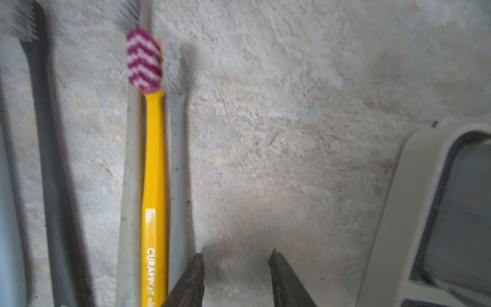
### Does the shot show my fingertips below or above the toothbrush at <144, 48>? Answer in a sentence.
In the shot, the fingertips are below the toothbrush at <144, 48>.

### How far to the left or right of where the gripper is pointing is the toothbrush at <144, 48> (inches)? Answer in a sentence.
Centering the tool tip on the toothbrush at <144, 48> calls for a sideways translation of 1.6 in to the left.

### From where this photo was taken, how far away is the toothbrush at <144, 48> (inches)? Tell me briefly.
The toothbrush at <144, 48> is at a depth of 2.9 in.

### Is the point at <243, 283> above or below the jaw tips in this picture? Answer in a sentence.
The point at <243, 283> appears below the jaw tips in the picture.

